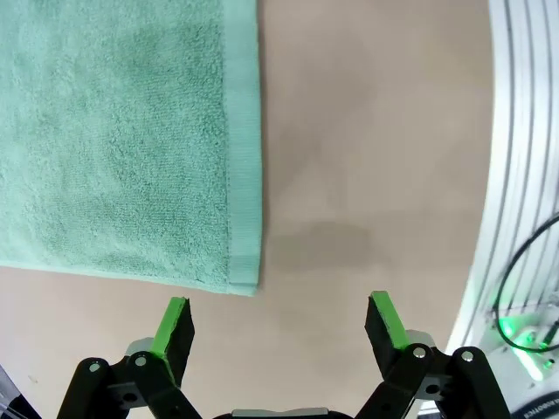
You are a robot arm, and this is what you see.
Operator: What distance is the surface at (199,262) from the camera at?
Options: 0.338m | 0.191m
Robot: 0.191m
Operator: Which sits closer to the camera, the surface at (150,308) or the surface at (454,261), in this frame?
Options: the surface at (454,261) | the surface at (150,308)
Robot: the surface at (454,261)
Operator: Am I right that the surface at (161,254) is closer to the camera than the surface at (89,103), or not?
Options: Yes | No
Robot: No
